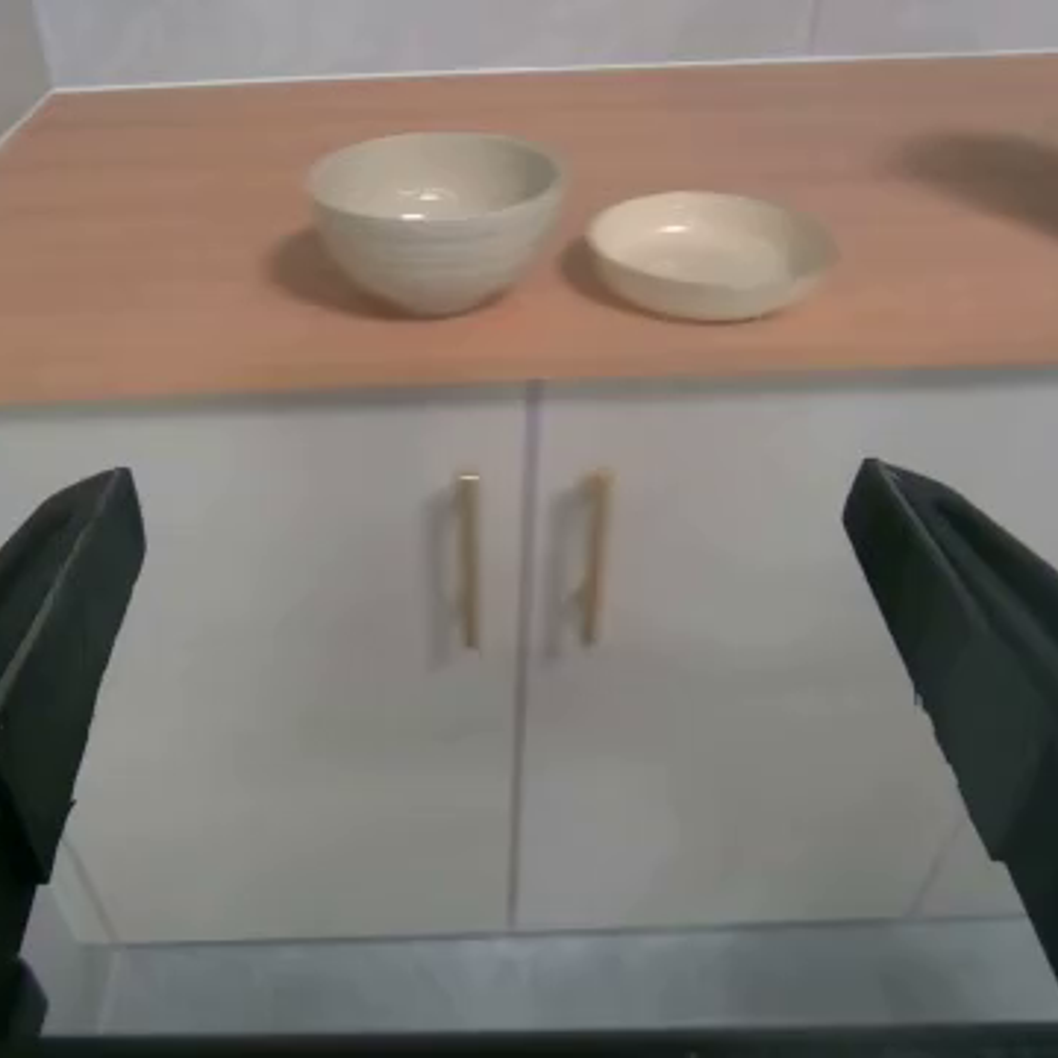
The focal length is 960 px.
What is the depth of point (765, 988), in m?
1.012
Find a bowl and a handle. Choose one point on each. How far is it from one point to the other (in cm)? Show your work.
Bowl: pixel (409, 248), depth ≈ 48.3 cm
Handle: pixel (598, 483), depth ≈ 57.4 cm
Offset in the image plane ≈ 15.8 cm
Depth offset = 57.4 − 48.3 = 9.1 cm
Distance = √(offset in the image plane² + depth offset²) = √(15.8² + 9.1²) = 18.2 cm
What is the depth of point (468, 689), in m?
0.712
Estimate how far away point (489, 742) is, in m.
0.757
